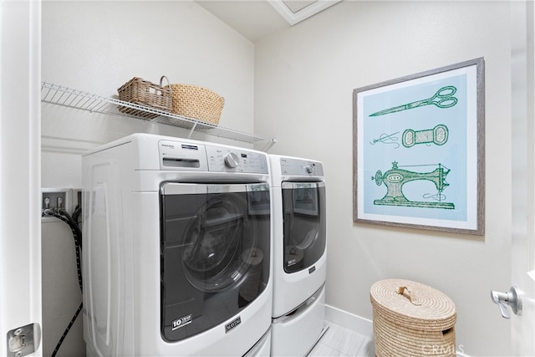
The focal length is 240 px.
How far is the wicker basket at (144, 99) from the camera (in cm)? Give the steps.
Opposite edges: (117, 97), (172, 97)
True size: about 30.6 cm
Size in the image = 172 - 117 = 55 px
Depth = focal length * true size / size in the image = 240 * 30.6 / 55 = 133.5 cm
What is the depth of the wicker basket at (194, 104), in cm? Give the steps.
Opposite edges: (171, 90), (224, 105)
True size: about 35.3 cm
Size in the image = sqrt((224 - 171)^2 + (105 - 90)^2) = 55 px
Depth = focal length * true size / size in the image = 240 * 35.3 / 55 = 154.0 cm
